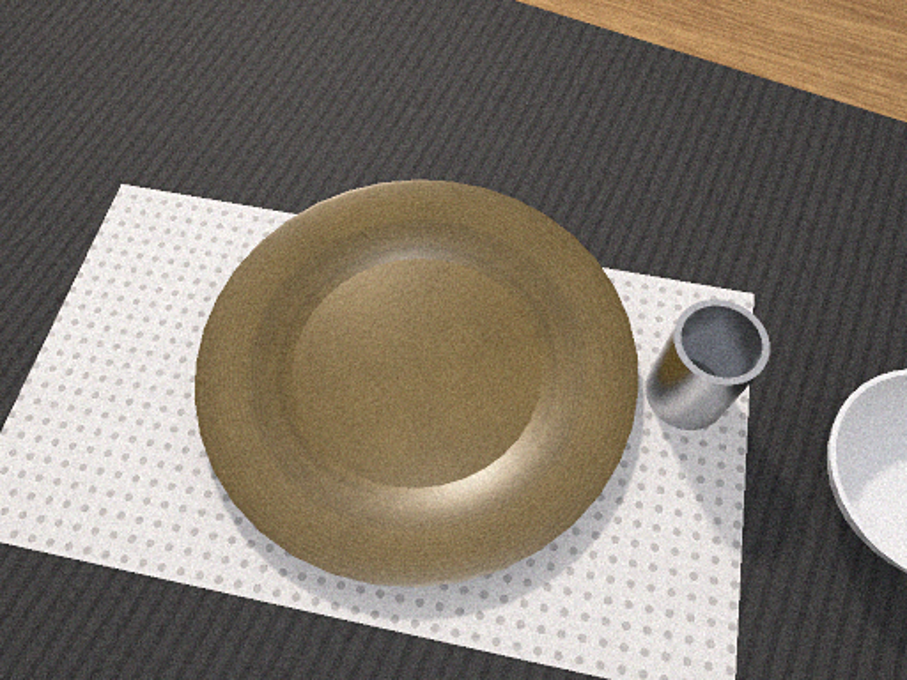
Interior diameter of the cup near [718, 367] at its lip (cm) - 4.2 cm
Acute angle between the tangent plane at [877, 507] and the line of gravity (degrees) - 89 degrees
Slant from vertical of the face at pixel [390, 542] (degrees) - 83 degrees
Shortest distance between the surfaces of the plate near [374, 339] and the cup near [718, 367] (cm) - 0.7 cm
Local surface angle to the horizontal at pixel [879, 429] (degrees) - 38 degrees
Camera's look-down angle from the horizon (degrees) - 64 degrees
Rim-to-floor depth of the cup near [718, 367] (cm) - 6.7 cm
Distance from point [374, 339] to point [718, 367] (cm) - 20.9 cm
